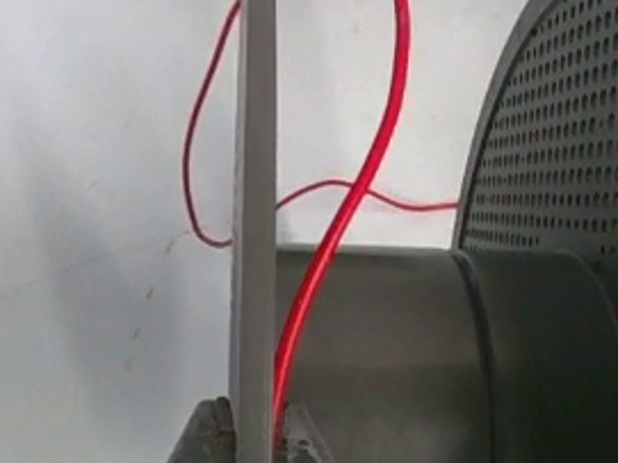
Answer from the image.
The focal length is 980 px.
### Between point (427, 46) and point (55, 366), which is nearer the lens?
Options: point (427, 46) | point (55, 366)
point (55, 366)

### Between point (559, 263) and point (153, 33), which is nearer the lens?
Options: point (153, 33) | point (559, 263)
point (559, 263)

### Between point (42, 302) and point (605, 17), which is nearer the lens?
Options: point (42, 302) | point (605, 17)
point (605, 17)

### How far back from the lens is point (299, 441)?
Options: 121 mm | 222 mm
121 mm

